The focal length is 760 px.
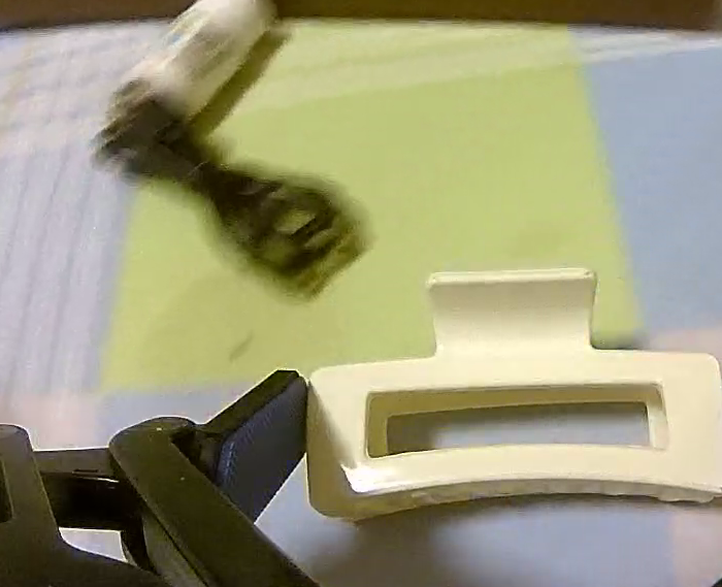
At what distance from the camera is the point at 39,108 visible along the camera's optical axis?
0.920 feet

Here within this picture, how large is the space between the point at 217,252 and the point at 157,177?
1.49 inches

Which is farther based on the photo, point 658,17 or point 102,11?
point 102,11

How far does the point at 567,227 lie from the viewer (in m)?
0.202

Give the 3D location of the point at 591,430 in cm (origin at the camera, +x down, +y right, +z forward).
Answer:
(2.8, 4.5, 14.8)

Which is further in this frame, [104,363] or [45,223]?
[45,223]

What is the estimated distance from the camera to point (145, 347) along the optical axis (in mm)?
217

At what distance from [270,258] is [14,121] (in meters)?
0.147

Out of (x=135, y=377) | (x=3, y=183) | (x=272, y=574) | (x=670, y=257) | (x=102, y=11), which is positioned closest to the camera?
(x=272, y=574)

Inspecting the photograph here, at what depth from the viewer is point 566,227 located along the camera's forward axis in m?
0.202

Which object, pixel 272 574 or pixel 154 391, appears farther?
pixel 154 391

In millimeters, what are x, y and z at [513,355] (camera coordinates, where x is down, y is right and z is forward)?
(12, 28, 139)

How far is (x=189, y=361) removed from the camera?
8.31 inches

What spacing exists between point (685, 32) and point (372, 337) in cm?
14.1

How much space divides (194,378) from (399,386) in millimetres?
86

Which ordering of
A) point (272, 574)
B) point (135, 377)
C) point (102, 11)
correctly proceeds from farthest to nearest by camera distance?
point (102, 11) → point (135, 377) → point (272, 574)

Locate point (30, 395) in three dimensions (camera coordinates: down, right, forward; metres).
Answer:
(0.032, -0.101, 0.219)

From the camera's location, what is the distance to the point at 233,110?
25.2cm

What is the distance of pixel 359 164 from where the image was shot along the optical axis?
22.9 centimetres

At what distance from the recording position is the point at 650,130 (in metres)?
0.210

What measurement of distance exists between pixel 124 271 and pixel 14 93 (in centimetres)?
11.7

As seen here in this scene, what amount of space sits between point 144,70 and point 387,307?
4.44 inches

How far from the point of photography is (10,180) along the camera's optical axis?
10.44 inches
